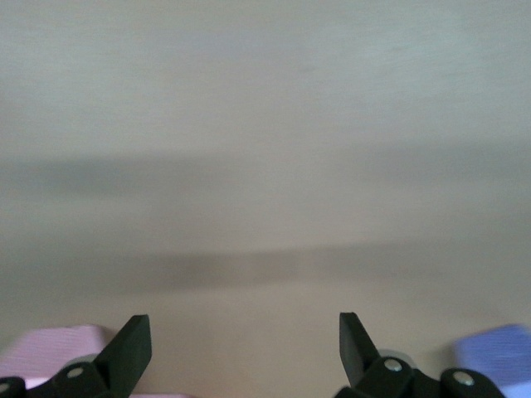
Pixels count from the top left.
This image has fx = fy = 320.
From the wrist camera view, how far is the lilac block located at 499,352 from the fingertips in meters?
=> Roughly 0.254 m.
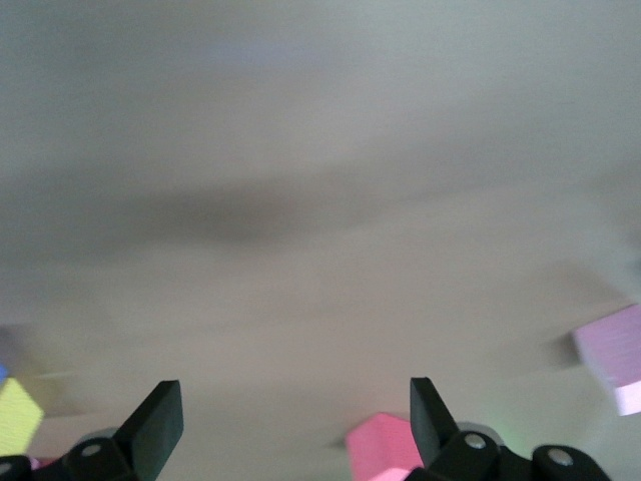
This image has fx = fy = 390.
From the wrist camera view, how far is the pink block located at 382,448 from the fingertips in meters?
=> Roughly 0.291 m.
